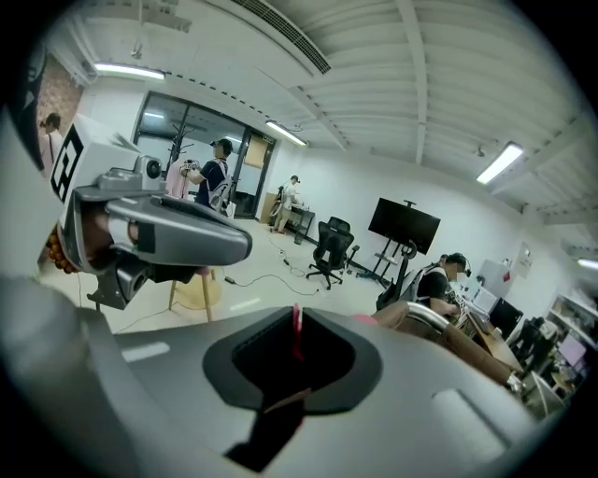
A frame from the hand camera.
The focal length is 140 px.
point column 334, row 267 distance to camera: 1.93 m
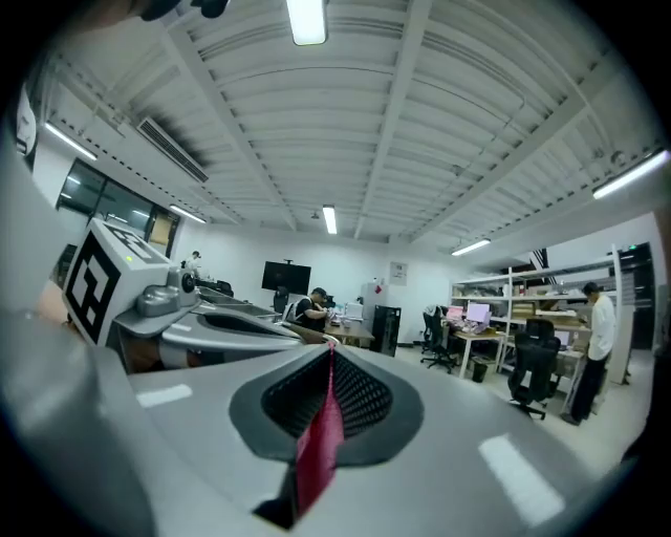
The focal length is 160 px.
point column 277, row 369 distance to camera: 0.07 m
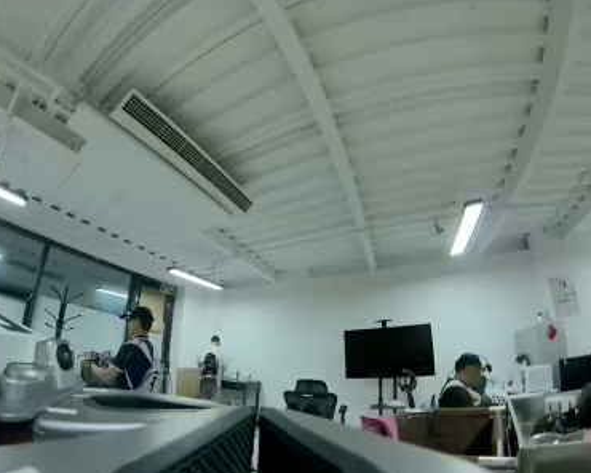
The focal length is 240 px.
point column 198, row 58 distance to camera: 1.58 m
